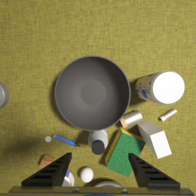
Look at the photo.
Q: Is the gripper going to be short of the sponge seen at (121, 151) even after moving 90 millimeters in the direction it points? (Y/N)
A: Y
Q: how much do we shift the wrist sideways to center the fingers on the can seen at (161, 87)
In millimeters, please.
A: Something like 128 millimeters right.
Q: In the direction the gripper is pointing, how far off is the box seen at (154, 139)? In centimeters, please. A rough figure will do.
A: About 13 centimeters along the axis.
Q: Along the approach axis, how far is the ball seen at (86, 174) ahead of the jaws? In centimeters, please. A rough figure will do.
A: Still 19 centimeters.
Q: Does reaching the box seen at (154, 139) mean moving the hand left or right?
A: Right, that's it.
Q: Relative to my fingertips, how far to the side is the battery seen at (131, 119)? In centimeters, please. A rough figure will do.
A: Roughly 9 centimeters right.
